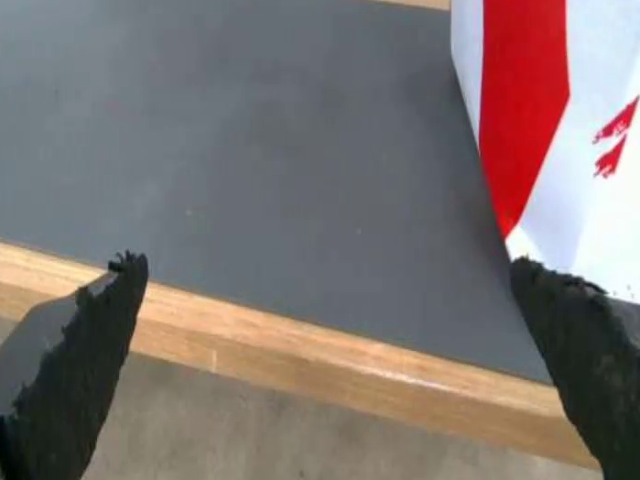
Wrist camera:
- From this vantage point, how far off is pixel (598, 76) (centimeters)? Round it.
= 18
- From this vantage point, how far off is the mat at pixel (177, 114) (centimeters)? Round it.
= 33
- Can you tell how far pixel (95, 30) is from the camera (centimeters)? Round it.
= 42
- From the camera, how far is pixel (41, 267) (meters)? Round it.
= 0.23
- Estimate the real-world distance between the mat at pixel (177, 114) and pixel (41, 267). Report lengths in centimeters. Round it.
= 14
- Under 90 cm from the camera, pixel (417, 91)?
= Yep
